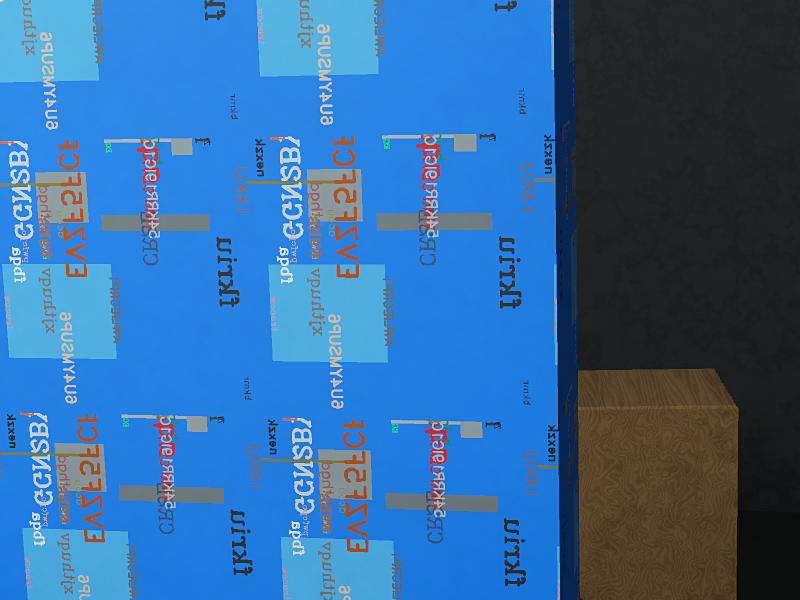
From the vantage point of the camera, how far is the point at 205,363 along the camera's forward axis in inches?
13.07

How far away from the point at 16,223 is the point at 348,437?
0.279ft

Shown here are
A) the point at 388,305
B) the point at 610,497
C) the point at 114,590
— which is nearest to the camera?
the point at 388,305

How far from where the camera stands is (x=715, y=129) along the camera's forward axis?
3.329m

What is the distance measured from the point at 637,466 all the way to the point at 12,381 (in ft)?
7.059

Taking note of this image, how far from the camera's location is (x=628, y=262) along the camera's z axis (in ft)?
11.233

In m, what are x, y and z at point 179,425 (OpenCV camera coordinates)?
(-0.048, 0.027, 0.336)

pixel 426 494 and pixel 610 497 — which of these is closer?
pixel 426 494

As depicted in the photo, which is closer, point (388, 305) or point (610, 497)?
point (388, 305)

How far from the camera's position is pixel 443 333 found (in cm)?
32.1

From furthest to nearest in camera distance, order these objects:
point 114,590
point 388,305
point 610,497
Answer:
point 610,497 → point 114,590 → point 388,305

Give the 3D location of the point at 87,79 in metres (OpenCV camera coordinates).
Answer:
(-0.065, -0.046, 0.325)

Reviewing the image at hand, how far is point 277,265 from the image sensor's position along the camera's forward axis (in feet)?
1.067

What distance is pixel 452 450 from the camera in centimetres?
32.5

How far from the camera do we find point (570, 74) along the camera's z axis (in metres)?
0.346

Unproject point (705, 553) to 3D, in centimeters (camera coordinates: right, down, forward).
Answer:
(48.1, 39.9, 244.9)

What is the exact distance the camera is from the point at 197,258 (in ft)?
1.076

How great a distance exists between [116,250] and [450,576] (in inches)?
3.91

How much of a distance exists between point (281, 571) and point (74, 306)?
2.87 inches

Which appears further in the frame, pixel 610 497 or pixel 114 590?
pixel 610 497

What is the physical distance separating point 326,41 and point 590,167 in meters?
3.129

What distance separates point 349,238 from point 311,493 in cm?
5.6

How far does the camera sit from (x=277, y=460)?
0.333 m
